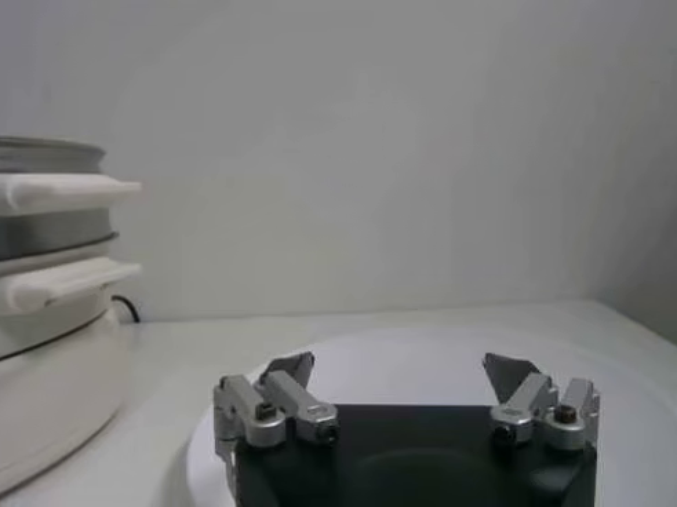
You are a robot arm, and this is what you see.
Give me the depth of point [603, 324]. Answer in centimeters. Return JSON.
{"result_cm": 52.0}

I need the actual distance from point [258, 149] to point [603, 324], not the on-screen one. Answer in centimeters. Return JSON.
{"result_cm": 49.3}

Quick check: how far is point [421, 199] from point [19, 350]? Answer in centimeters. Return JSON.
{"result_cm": 46.4}

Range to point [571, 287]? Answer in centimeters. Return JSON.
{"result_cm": 62.3}

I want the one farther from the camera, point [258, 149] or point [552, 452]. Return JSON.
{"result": "point [258, 149]"}

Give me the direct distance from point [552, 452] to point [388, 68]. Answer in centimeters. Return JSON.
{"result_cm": 54.3}

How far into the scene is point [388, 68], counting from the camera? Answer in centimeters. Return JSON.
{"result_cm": 58.3}

